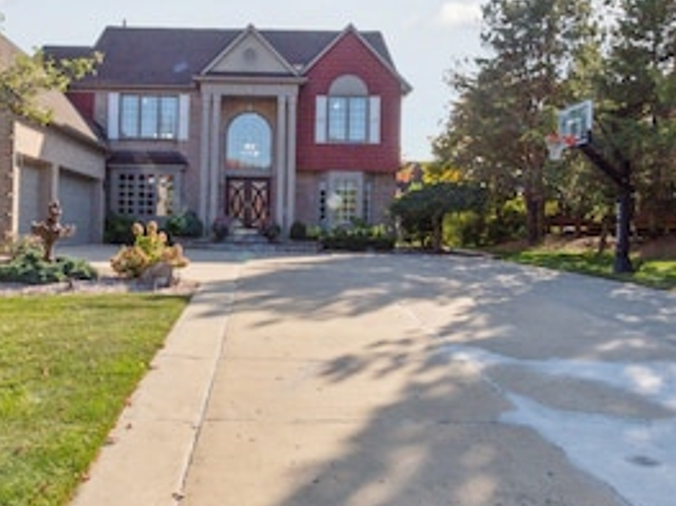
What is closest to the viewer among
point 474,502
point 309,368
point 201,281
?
point 474,502

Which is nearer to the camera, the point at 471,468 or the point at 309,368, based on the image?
the point at 471,468

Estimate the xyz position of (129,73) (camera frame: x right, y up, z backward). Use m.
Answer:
(-8.33, 7.17, -31.51)

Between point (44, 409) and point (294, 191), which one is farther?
point (294, 191)

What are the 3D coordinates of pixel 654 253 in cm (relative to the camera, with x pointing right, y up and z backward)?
(900, 3, -2456)

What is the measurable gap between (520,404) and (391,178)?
84.4 feet

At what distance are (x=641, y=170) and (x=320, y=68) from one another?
519 inches

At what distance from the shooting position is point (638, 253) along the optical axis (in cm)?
2487

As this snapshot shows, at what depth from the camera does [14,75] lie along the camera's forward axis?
11034 millimetres

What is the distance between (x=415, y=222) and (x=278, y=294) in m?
17.2

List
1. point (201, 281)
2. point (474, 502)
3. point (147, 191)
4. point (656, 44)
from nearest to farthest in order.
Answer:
point (474, 502) < point (201, 281) < point (656, 44) < point (147, 191)

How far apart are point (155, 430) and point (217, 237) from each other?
2425 centimetres

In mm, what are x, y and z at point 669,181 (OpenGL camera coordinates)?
(9023, 2012, -23451)

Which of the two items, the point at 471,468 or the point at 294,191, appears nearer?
the point at 471,468

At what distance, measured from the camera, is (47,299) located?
38.3ft

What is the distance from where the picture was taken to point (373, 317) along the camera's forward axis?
35.3 feet

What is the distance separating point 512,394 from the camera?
262 inches

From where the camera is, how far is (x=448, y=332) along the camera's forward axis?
9.65 m

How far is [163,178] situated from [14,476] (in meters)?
27.2

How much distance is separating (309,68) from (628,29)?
12502mm

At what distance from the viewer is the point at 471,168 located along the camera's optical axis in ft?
90.9

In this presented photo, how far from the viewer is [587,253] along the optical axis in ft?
81.3

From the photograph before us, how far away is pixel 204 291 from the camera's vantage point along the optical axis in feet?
42.8
